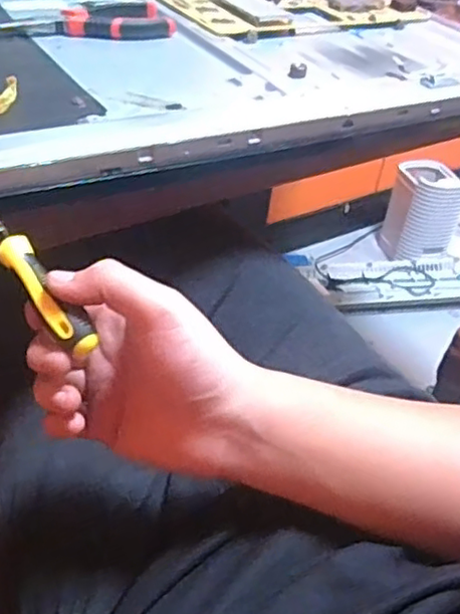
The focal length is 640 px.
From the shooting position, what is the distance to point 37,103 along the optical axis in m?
0.455

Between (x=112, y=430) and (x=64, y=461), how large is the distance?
0.133 metres

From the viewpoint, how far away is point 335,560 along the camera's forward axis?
0.304 metres

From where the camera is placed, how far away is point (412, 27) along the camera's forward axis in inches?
27.23

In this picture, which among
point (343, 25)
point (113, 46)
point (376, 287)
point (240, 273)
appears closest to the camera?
point (240, 273)

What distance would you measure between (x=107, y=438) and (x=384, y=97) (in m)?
0.354

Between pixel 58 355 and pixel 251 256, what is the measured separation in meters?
0.238

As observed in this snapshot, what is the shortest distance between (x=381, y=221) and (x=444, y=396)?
92.6 cm

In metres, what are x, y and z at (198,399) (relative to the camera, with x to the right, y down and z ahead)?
(-0.016, 0.045, 0.313)

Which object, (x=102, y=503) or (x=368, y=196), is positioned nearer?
(x=102, y=503)

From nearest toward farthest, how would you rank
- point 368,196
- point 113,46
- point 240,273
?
point 240,273 → point 113,46 → point 368,196

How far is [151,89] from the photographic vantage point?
19.58 inches

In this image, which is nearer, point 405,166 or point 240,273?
point 240,273

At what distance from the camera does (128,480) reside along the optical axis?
0.434 metres

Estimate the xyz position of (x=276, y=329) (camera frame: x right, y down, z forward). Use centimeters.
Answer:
(3.6, 1.7, 49.1)

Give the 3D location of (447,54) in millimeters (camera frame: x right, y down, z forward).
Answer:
(210, -243, 634)

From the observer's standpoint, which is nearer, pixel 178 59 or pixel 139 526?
pixel 139 526

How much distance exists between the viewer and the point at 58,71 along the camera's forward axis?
506 mm

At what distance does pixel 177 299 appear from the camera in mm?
317

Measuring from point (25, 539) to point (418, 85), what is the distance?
47.1 cm

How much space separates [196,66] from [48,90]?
132 mm

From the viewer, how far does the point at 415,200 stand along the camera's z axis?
1520mm

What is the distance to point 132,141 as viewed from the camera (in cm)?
41.3
